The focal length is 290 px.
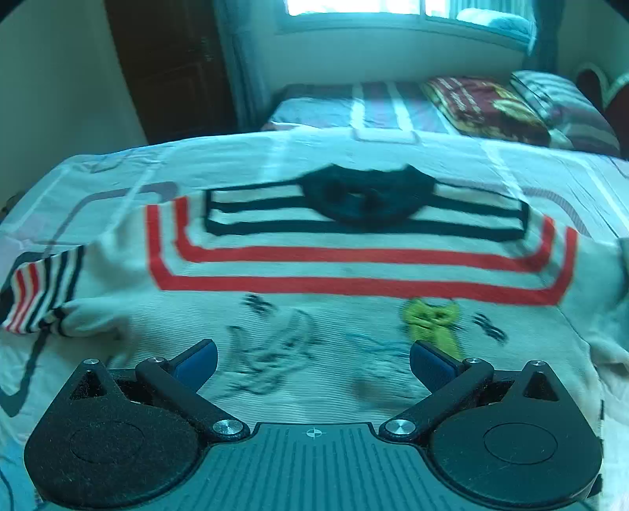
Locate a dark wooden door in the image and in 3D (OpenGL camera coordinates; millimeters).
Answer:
(169,66), at (-1004, 1405, -1450)

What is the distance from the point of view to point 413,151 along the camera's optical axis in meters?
0.384

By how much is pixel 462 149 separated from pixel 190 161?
1.423 feet

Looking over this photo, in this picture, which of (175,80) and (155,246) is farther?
(175,80)

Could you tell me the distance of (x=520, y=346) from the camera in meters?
0.185

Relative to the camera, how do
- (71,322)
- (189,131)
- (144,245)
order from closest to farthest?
(71,322) < (144,245) < (189,131)

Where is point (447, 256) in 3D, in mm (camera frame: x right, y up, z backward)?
(122, 15, -252)

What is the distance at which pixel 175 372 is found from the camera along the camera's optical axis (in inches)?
3.80

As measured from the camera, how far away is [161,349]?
0.214 m

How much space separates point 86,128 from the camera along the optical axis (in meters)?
1.324

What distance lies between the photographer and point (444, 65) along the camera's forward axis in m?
1.318

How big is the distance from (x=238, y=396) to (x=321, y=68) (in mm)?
1831

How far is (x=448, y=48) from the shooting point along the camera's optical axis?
1230mm

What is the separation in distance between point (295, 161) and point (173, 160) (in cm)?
22.8

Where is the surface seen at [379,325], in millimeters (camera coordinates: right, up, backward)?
(48, -41, -216)

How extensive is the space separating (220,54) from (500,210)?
1908 millimetres

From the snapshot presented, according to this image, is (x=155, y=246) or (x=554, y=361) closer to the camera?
(x=554, y=361)

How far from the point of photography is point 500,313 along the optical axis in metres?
0.207
